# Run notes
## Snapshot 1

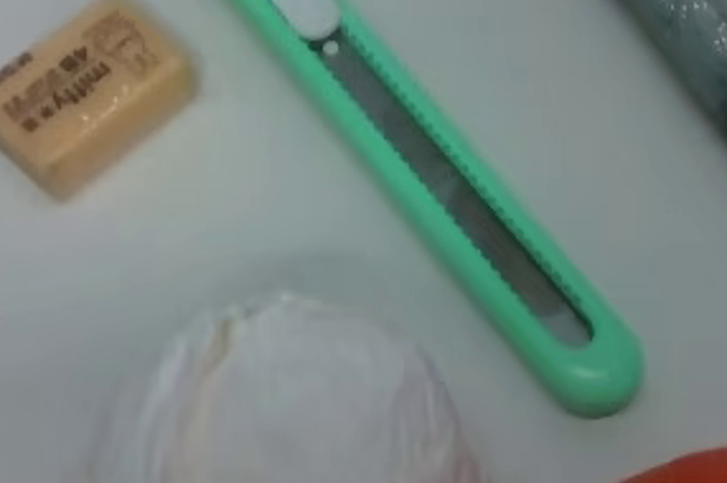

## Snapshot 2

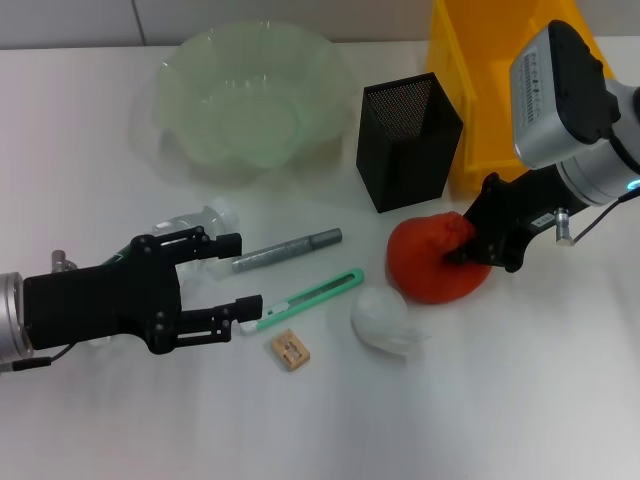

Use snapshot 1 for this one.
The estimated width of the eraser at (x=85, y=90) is 2 centimetres.
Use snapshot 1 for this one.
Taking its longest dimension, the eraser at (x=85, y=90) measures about 3 centimetres.
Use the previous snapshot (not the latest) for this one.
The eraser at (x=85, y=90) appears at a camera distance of 26 centimetres.
